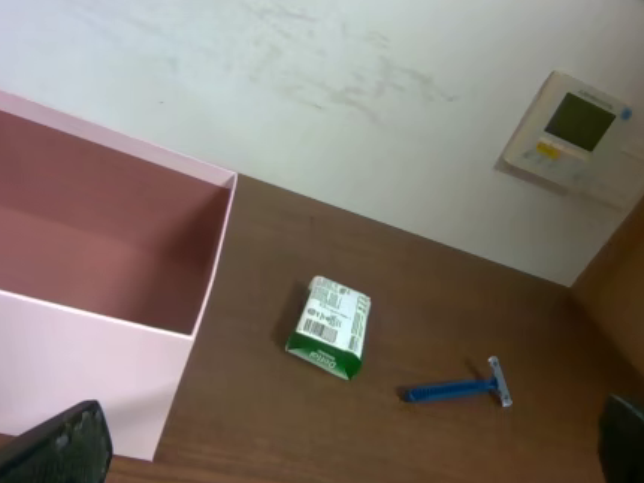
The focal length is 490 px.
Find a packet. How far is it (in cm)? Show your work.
Position in the image: (332, 329)
Edge pixels: (300, 314), (365, 340)
Size in the image = √((365 − 300)² + (340 − 314)²) = 70 px
Actual size ≈ 5.4 cm
Depth = focal length × actual size ÷ size in the image = 490 × 5.4 ÷ 70 = 37.8 cm
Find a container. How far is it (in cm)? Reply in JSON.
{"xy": [32, 341], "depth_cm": 20.9}
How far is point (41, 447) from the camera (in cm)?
7.8
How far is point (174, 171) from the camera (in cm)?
36.7
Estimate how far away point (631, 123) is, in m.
0.629
